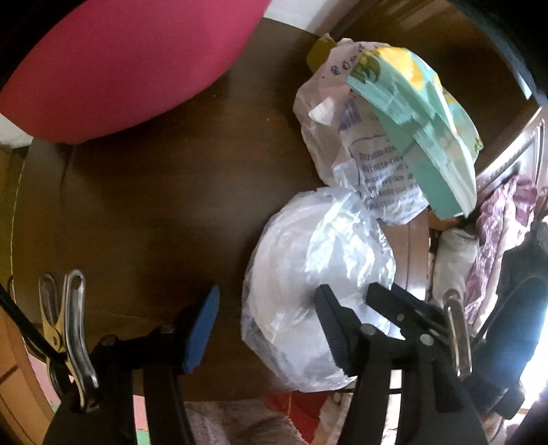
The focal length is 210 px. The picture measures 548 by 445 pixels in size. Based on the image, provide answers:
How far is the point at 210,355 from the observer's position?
12.7 centimetres

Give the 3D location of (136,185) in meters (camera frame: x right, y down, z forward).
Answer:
(-0.085, -0.032, 0.116)

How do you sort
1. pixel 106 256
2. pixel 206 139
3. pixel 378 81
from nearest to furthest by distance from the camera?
1. pixel 378 81
2. pixel 106 256
3. pixel 206 139

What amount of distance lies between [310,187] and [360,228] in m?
0.052

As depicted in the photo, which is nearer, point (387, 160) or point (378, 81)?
point (378, 81)

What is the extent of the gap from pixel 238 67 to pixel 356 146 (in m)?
0.125

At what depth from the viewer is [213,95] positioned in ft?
0.444

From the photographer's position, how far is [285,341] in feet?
0.362

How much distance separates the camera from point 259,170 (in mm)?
146

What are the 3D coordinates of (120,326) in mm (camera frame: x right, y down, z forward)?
(-98, 62, 107)

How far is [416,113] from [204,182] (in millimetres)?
141

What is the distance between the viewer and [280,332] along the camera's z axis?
0.111 meters

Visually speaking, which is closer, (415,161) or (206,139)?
(415,161)

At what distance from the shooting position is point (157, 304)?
0.117 metres

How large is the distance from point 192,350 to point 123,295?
7.2cm

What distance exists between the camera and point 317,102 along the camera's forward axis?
12.3 cm

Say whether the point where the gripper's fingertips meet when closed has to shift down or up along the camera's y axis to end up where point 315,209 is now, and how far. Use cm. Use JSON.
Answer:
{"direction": "up", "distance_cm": 5.0}

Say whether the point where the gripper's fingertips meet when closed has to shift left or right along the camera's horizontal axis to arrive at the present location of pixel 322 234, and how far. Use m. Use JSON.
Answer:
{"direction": "right", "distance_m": 0.033}

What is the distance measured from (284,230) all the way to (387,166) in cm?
9.0

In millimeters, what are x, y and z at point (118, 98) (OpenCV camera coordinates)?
(-65, -59, 60)

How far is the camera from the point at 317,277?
12.0cm

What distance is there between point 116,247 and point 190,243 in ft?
0.169

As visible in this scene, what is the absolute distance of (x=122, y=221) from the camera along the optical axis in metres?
0.112

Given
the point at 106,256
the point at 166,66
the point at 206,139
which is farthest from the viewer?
the point at 206,139

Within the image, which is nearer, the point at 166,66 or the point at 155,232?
the point at 166,66

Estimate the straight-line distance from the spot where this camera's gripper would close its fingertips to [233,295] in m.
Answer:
0.023

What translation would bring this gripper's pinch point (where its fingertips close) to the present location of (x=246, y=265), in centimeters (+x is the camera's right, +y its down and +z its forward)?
(-1.3, -1.4, 0.9)
